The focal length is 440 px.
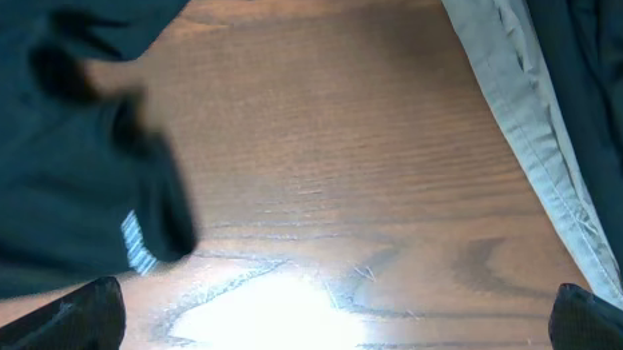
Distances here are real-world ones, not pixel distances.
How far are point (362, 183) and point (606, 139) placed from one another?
16.8cm

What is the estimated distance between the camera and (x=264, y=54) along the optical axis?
0.331 m

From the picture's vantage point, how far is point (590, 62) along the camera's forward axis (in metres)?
0.288

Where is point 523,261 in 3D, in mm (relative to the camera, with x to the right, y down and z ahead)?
(154, 63, 308)

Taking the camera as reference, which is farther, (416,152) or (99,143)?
(99,143)

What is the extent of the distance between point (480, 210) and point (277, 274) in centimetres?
15.7

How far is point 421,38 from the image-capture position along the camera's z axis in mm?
319

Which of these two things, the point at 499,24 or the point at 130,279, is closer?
the point at 499,24

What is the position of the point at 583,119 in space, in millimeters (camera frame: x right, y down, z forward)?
(184, -37, 280)

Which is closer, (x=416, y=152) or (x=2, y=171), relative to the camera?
(x=416, y=152)

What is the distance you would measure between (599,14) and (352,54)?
0.578 feet

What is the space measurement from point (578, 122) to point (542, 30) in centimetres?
6.9

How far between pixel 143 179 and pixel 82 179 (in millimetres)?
48

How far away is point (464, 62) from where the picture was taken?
1.035 ft

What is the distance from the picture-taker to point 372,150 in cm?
32.1

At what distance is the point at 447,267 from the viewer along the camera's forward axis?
31.3 cm

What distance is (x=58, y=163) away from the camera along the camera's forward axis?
34.3cm

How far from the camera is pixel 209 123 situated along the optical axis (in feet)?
1.094

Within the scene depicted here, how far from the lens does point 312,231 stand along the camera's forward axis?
1.063ft

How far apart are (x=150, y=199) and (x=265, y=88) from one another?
121 mm

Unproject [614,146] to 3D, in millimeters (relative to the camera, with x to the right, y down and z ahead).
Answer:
(205, -19, 279)
